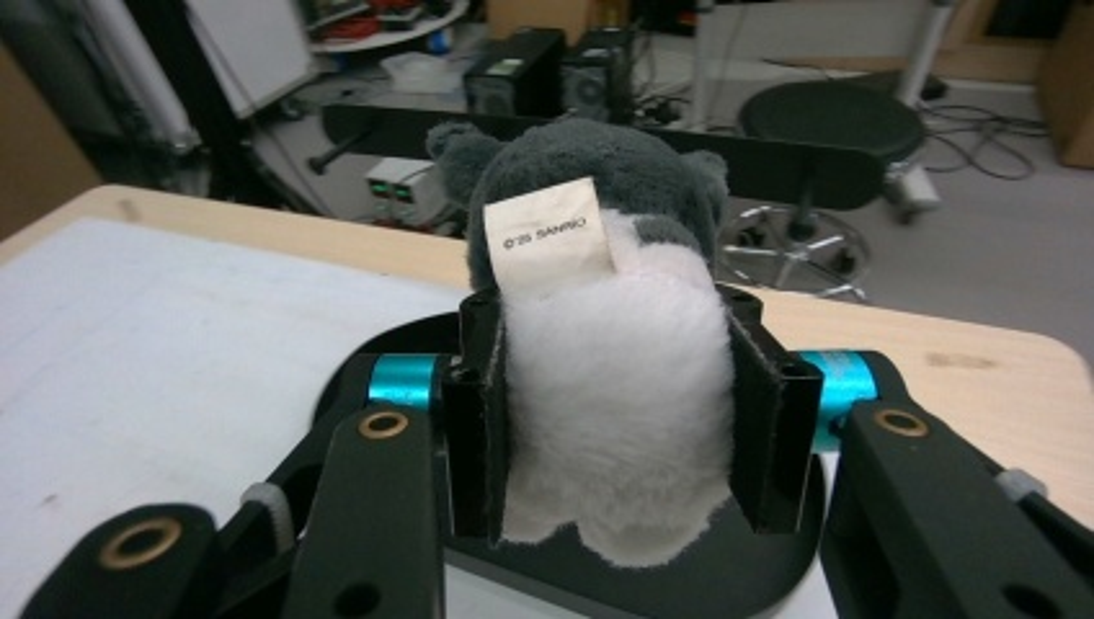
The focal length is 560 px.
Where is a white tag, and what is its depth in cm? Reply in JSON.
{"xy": [545, 228], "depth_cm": 9.5}
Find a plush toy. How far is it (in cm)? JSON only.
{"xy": [617, 354], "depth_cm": 8.5}
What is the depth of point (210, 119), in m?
1.309
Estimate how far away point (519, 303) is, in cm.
9.4
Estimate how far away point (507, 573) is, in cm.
27.1
